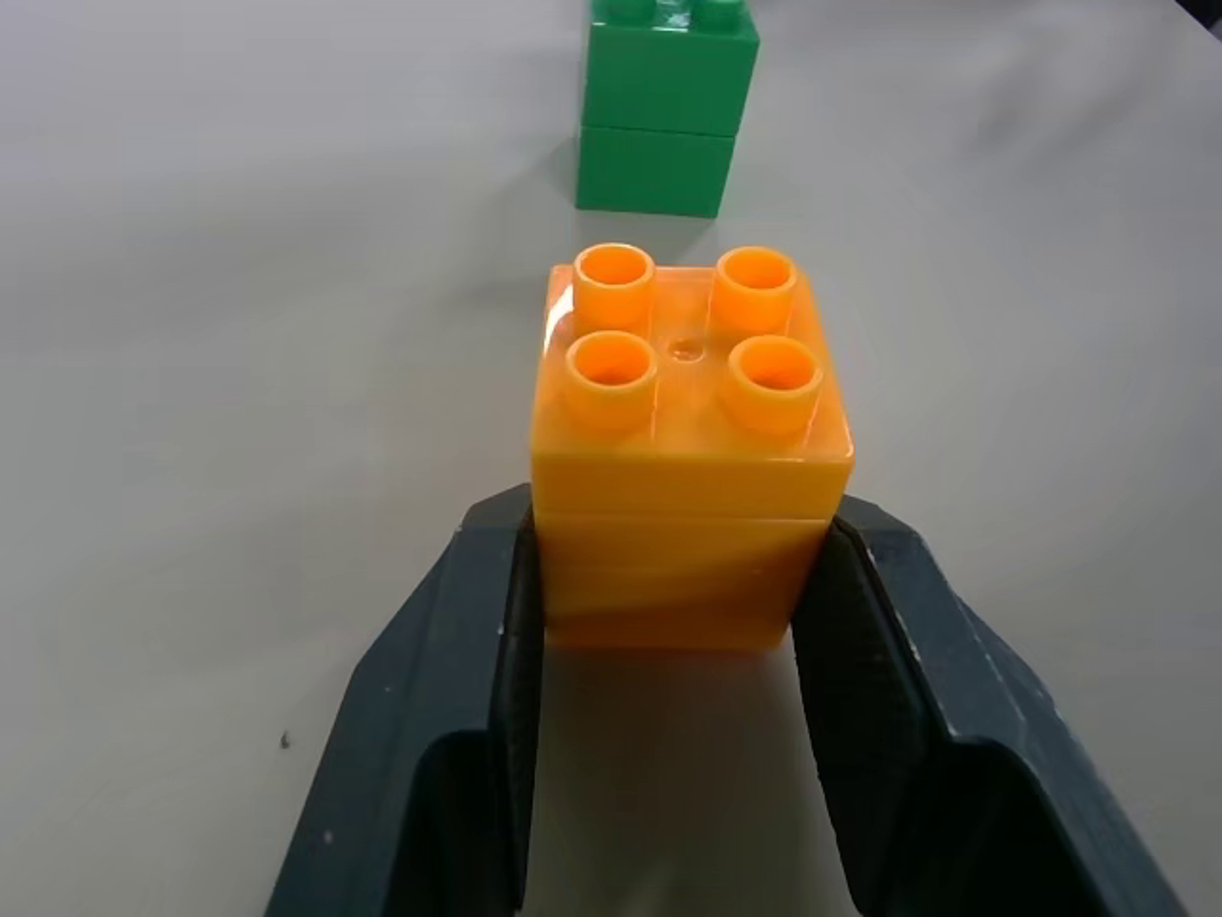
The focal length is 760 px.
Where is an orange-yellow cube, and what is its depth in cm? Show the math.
Pixel: (690, 461)
Opposite edges: (531, 445), (853, 453)
Apparent size = √((853 - 531)² + (453 - 445)²) = 322 px
True size ≈ 3.2 cm
Distance from the camera = focal length · true size / apparent size = 760 · 3.2 / 322 = 7.6 cm
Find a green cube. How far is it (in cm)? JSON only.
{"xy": [669, 115], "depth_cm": 16.8}
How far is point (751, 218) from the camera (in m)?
0.189
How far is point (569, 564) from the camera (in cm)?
8.7
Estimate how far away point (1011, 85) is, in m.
0.240
